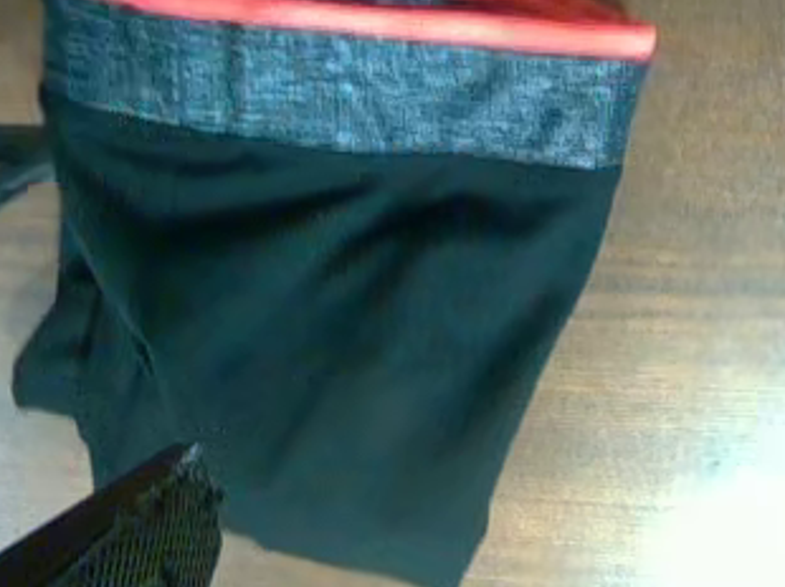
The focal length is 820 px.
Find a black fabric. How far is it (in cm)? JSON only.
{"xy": [320, 294], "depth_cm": 28.7}
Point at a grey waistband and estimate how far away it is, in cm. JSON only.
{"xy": [365, 94], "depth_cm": 27.7}
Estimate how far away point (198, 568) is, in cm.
9.1
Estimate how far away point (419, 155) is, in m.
0.287
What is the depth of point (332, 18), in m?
0.267
